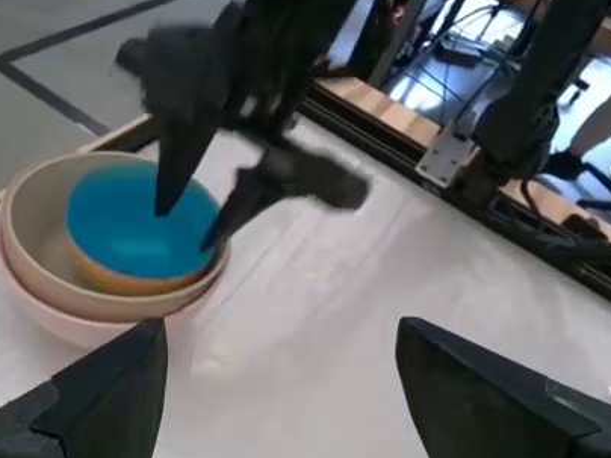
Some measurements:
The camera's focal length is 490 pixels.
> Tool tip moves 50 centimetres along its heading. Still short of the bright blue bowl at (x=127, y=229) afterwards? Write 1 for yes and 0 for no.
0
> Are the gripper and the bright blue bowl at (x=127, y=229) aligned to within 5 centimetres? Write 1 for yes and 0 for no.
0
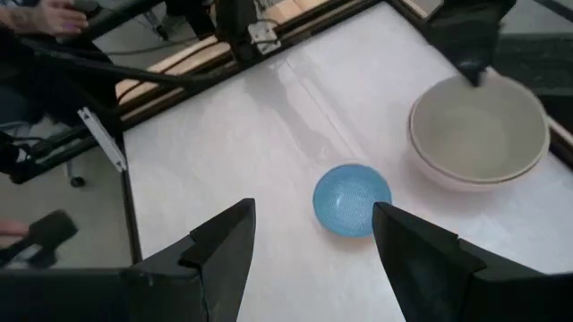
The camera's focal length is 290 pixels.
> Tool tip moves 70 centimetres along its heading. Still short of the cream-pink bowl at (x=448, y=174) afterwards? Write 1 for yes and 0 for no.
0
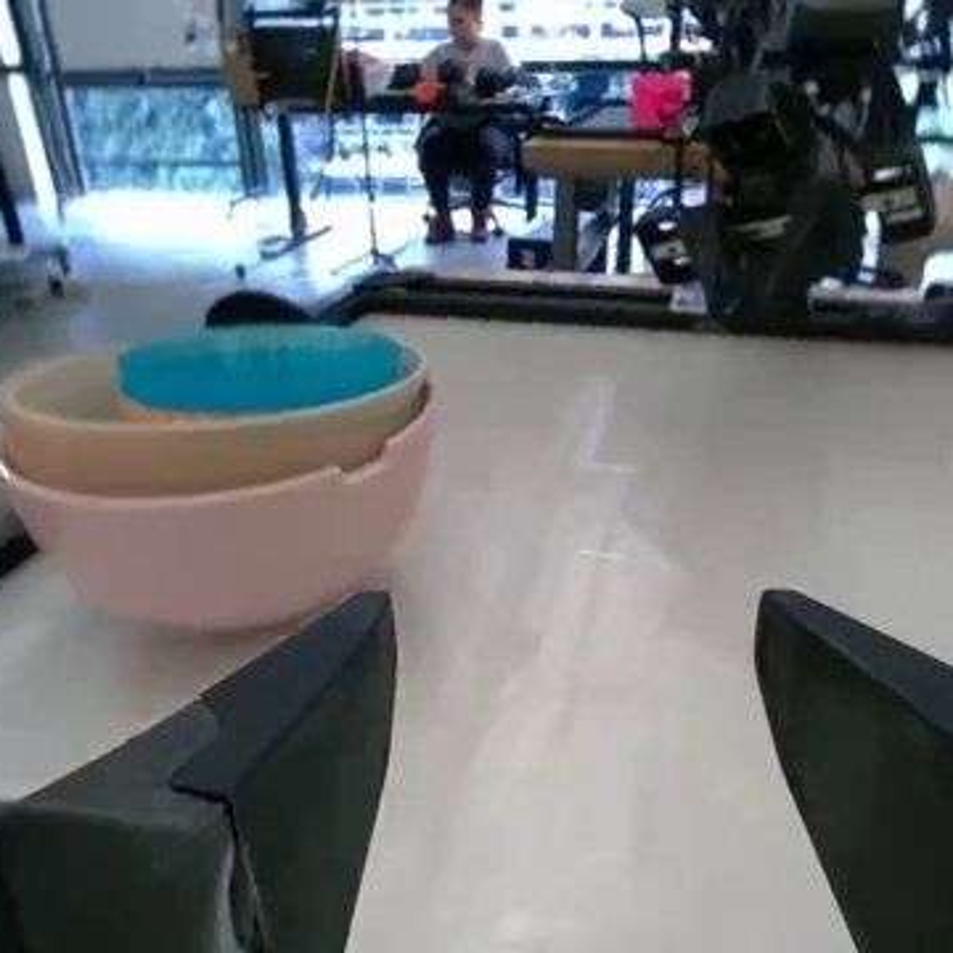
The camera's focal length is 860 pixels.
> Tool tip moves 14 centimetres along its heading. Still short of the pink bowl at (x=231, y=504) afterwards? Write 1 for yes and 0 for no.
1
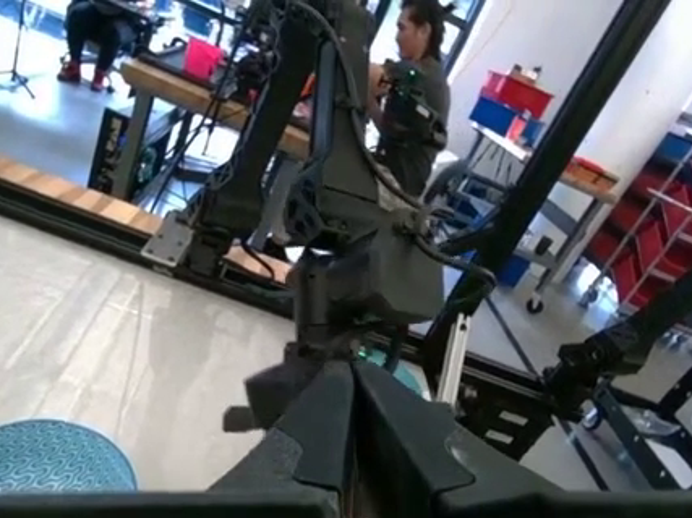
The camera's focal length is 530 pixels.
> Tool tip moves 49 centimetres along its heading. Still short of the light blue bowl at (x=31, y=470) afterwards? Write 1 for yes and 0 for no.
0
